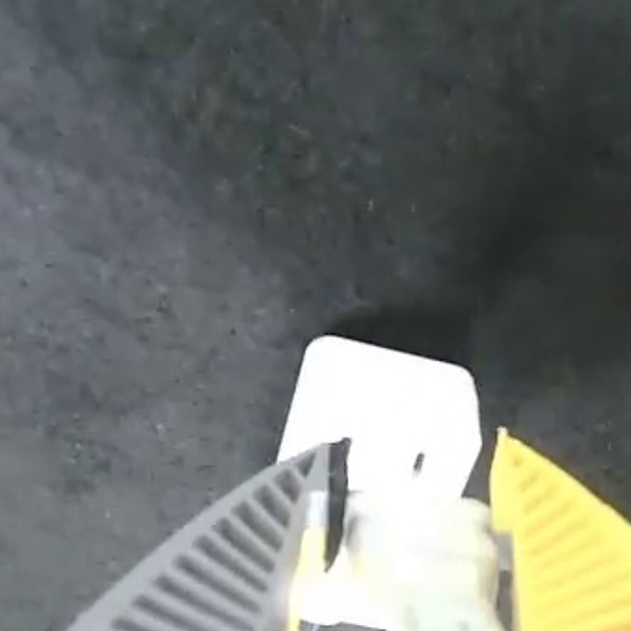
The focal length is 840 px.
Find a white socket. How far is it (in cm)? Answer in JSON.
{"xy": [384, 399], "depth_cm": 13.3}
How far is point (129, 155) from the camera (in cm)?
12.8
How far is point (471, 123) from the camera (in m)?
0.126
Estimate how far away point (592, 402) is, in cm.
15.0
